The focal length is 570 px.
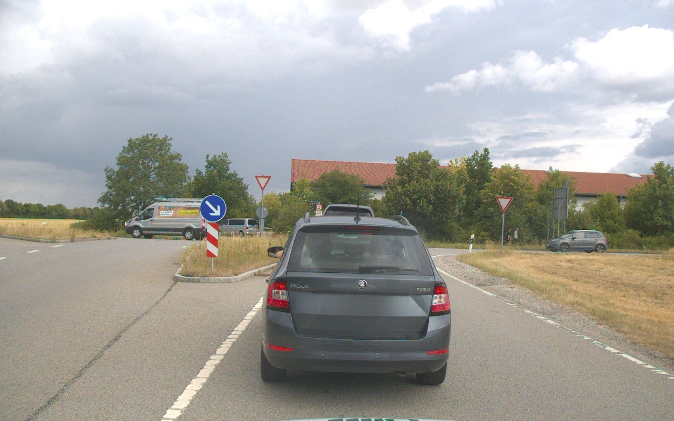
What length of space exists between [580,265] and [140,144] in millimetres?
39497

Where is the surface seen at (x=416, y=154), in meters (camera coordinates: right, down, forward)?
(7.40, -4.94, 52.71)

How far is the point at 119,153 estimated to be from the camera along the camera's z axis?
4954 centimetres

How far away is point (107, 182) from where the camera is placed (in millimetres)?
50259

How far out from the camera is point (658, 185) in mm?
54757

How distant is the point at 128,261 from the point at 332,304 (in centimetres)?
1397

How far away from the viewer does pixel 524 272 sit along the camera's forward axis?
18.4 metres

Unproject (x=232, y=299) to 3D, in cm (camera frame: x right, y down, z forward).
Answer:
(-181, 147, 989)

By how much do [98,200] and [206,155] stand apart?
60.4 ft

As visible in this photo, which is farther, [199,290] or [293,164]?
[293,164]

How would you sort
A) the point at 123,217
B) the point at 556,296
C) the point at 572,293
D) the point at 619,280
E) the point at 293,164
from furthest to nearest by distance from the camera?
the point at 293,164
the point at 123,217
the point at 619,280
the point at 572,293
the point at 556,296

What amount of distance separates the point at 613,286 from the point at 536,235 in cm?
3811

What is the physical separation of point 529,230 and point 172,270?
43319 mm

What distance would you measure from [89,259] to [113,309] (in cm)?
946

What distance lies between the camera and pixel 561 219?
52.8 metres

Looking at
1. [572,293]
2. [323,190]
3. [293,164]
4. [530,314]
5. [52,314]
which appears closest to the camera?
[52,314]

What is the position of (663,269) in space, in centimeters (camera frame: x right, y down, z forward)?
(1288, 221, 2241)

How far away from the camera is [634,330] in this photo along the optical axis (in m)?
8.13

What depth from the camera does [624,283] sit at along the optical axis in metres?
16.2

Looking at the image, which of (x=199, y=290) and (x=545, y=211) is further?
(x=545, y=211)

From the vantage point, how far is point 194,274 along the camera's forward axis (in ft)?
41.3

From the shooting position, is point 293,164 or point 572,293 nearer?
point 572,293

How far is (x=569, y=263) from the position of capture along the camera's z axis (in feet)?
78.3
